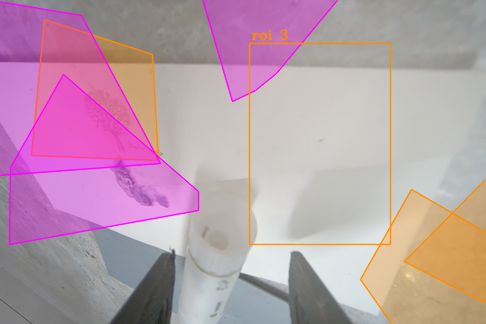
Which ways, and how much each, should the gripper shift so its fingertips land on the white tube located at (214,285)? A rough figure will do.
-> 0 cm to the left, then 1 cm down, then 0 cm back.
